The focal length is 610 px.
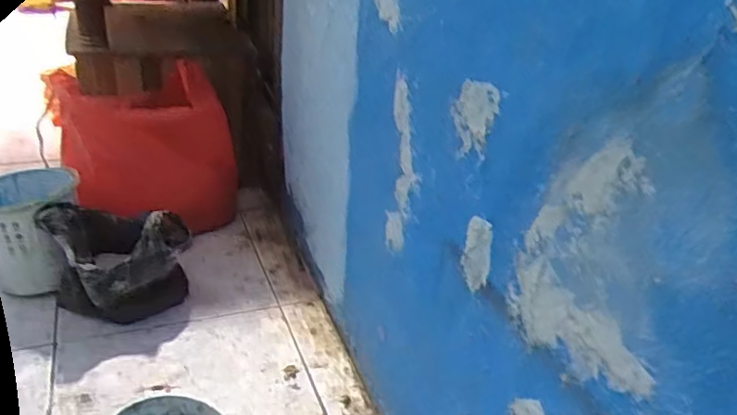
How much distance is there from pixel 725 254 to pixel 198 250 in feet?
4.194

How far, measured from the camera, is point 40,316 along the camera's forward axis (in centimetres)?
120.1

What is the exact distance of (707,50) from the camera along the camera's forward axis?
368 mm

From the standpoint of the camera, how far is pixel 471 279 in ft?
2.161

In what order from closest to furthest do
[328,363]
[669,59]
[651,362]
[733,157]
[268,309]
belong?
[733,157] → [669,59] → [651,362] → [328,363] → [268,309]

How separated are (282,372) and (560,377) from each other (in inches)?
25.23

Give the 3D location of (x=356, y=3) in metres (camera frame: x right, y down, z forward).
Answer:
(-0.020, -0.322, 0.961)

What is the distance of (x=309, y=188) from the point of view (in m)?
1.395

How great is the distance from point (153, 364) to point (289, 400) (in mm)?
257

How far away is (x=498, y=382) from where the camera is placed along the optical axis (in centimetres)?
62.9

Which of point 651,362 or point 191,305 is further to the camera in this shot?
point 191,305

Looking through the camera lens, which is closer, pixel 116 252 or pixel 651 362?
pixel 651 362

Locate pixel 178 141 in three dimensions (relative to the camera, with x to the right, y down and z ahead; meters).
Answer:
(-0.407, -0.142, 1.302)

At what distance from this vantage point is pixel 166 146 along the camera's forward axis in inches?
51.93

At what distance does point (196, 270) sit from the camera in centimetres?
141.6

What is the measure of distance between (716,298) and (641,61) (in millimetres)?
166

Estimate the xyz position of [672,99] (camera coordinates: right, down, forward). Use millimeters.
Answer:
(197, -70, 394)

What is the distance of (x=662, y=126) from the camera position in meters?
0.406

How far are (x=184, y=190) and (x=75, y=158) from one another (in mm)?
250

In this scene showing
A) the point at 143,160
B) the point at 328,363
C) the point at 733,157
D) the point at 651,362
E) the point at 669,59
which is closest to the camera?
the point at 733,157

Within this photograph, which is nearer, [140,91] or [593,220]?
[593,220]

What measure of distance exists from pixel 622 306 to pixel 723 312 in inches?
3.40

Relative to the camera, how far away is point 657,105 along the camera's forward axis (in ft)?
1.335
